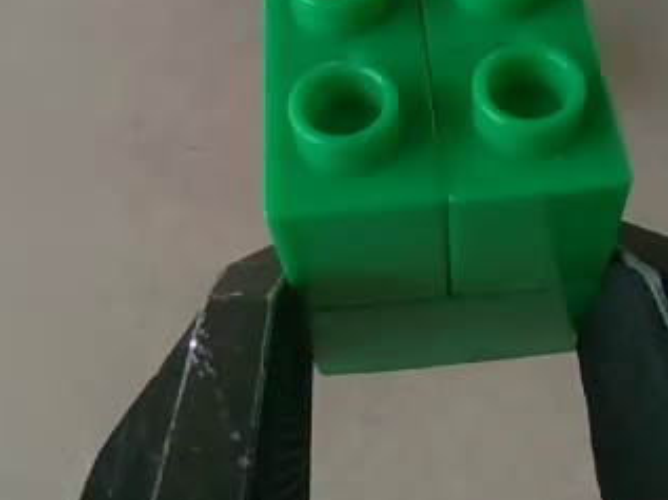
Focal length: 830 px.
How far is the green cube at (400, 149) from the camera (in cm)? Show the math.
True span ≈ 3.4 cm
Opposite edges: (264, 160), (619, 133)
Span in pixels = √((619 - 264)² + (160 - 133)²) = 356 px
Depth = focal length × true span / span in pixels = 830 × 3.4 / 356 = 7.9 cm
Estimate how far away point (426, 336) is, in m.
0.098
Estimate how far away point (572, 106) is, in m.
0.076
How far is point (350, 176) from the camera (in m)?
0.079
